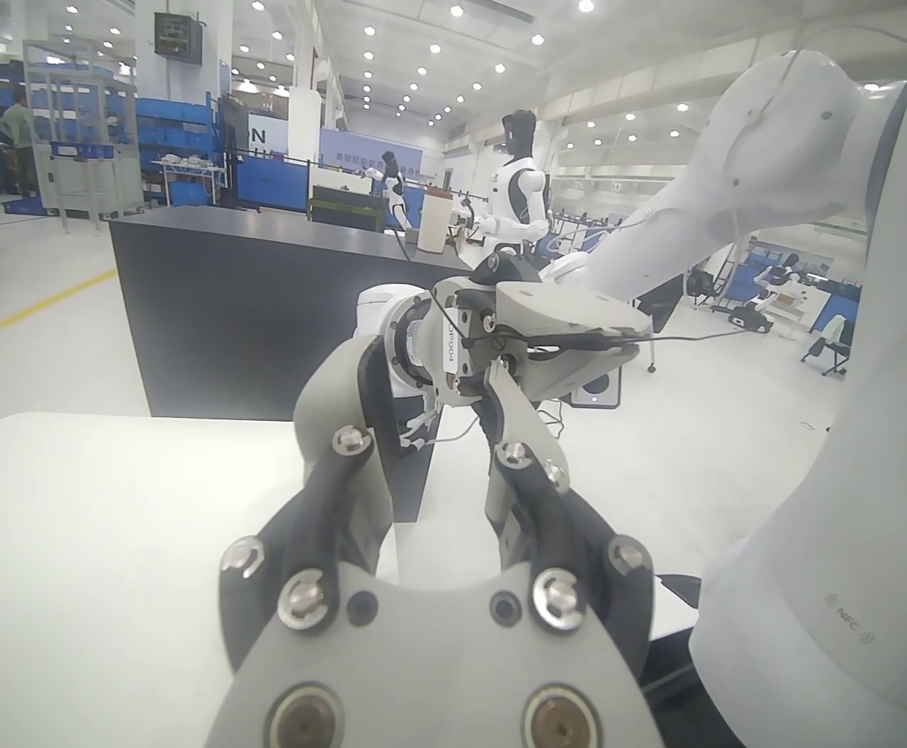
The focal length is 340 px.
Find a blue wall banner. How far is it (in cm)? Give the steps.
Position in the image: (351, 151)
Endpoints: (320, 145), (420, 164)
Size in the image = √((420 - 320)² + (164 - 145)²) = 102 px
True size ≈ 181.4 cm
Depth = focal length × true size / size in the image = 340 × 181.4 / 102 = 604.7 cm
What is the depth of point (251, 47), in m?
5.333
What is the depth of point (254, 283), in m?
0.714
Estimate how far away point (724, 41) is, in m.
4.613
